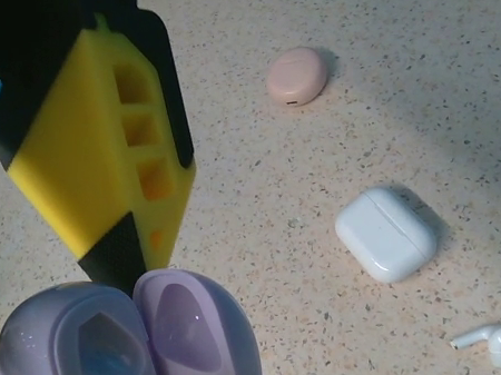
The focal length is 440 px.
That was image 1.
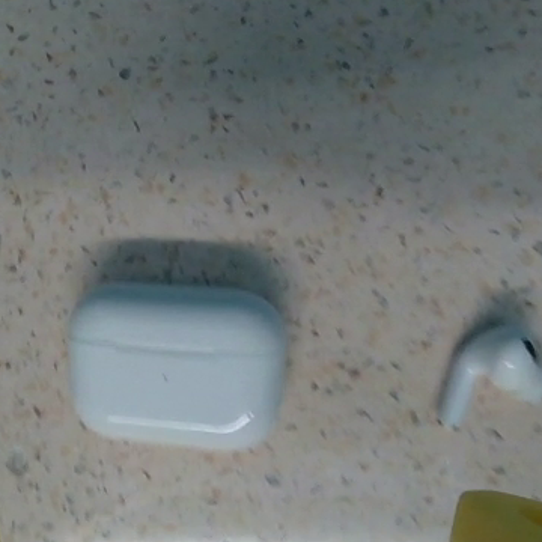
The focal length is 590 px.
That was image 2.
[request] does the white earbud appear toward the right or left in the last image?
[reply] right
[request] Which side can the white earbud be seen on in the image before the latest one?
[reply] right
